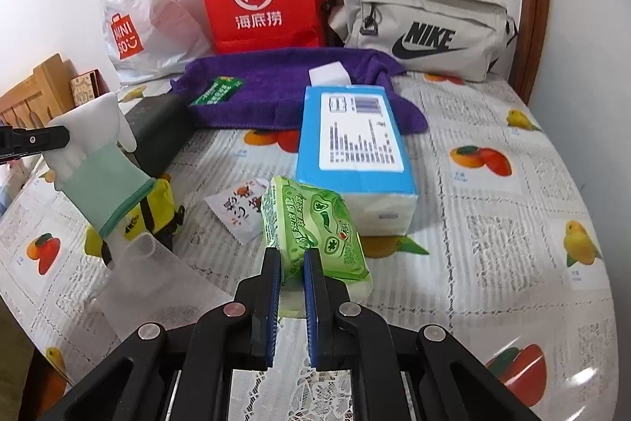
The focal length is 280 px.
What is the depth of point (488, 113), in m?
0.340
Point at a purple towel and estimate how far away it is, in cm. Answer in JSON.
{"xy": [371, 68], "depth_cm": 36.8}
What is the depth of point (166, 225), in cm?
22.0
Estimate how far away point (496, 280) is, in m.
0.170
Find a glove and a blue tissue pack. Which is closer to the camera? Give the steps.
Glove: pixel (98, 179), depth ≈ 17.1 cm
Blue tissue pack: pixel (351, 149), depth ≈ 21.0 cm
Comparison: 17.1 < 21.0
Answer: glove
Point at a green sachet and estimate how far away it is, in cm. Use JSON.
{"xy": [304, 217], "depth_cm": 14.3}
